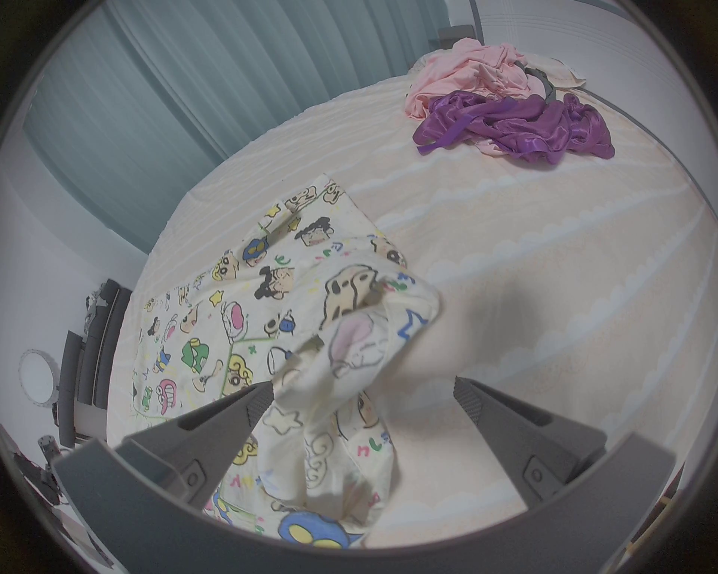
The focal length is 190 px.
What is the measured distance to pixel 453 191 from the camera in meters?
0.175

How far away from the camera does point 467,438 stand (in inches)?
3.37

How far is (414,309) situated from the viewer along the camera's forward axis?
0.116 m

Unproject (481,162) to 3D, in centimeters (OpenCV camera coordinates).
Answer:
(14.8, -15.1, 18.3)

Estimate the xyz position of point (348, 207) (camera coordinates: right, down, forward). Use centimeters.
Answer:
(-1.1, -8.8, 20.4)

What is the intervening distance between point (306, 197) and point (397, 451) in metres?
0.291

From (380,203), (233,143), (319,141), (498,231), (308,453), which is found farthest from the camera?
(233,143)

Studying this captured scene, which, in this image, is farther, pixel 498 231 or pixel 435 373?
pixel 498 231

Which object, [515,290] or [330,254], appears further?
[330,254]

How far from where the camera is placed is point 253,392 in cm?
7.2

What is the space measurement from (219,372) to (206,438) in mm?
142

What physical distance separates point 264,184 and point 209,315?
0.967 ft

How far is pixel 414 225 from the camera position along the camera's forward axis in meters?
0.171

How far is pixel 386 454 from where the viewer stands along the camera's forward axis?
95 mm

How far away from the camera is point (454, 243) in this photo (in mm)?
149

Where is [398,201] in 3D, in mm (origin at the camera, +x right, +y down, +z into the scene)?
(43, -92, 193)

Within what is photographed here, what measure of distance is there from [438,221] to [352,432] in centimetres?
17.9

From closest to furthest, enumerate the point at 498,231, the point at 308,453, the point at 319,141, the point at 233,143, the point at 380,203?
the point at 308,453
the point at 498,231
the point at 380,203
the point at 319,141
the point at 233,143

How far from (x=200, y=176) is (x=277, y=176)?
54.39 inches

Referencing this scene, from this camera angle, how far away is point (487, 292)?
124 millimetres

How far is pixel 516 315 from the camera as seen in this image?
0.359 ft

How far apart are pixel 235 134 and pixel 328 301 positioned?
150.6 cm
